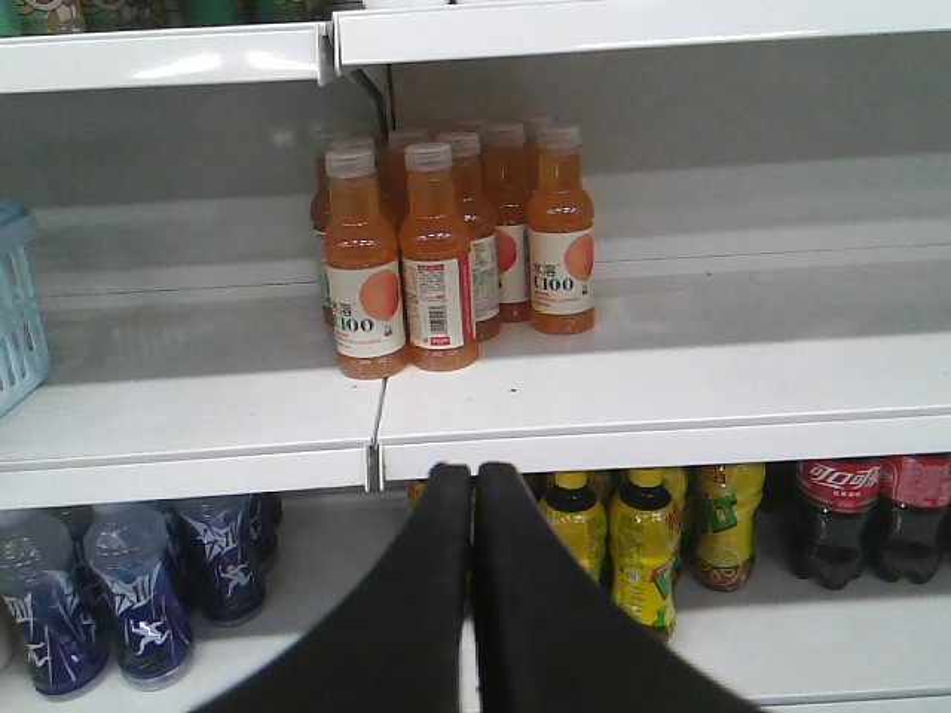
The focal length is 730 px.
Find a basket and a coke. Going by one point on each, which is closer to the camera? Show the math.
Basket: pixel (24, 352), depth ≈ 65.3 cm
Coke: pixel (837, 489), depth ≈ 74.6 cm
Depths: 65.3 < 74.6
Closer: basket
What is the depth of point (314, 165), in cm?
82.6
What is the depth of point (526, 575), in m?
0.083
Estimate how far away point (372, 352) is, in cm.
65.2
